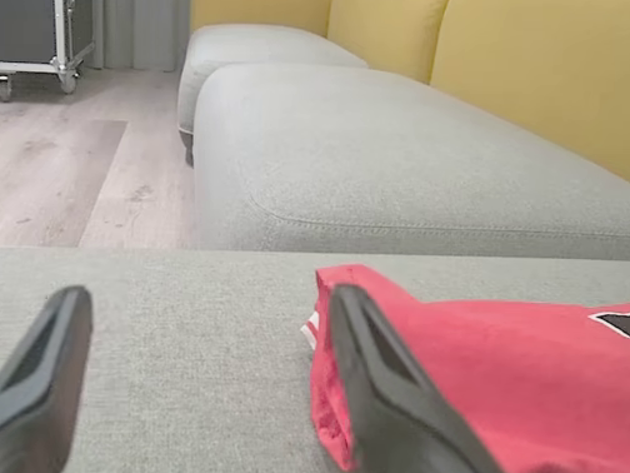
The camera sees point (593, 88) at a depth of one hundred six centimetres.
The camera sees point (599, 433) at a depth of twenty-five centimetres.
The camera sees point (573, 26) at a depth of one hundred thirteen centimetres.
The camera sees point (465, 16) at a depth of one hundred fifty-five centimetres.
